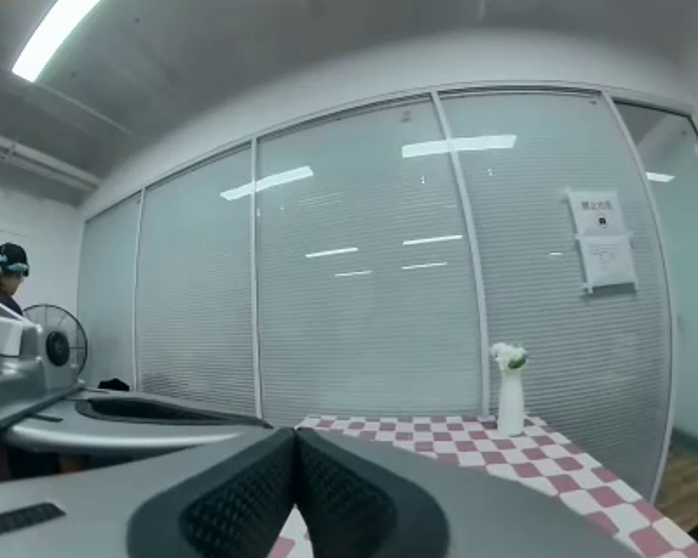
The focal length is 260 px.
Q: How much farther than the spot at x=524, y=421 is the spot at x=304, y=405 from the camera in millimeters? Number only.
A: 315
Q: depth from camera for the spot at x=138, y=163
I need it in millimeters. Number only.
A: 1806
Q: how about the spot at x=447, y=272, is it farther than 480 mm from the camera
(yes/no)
A: yes
Q: Depth estimate for the spot at x=309, y=163, please. I need it in millimeters. Number only.
A: 1419
Q: Distance of the spot at x=531, y=349 from the lens in millimeters? Number only.
A: 1039
Q: How far is it from the spot at x=314, y=258 over to the spot at x=524, y=421 in millimeters? Number only.
A: 1159
Q: depth from camera for the spot at x=314, y=258
I need it in millimeters. Number only.
A: 1310
Q: What's the length of the vector from the spot at x=309, y=163 to the spot at x=138, y=163 in millimeters? Number only.
A: 1717
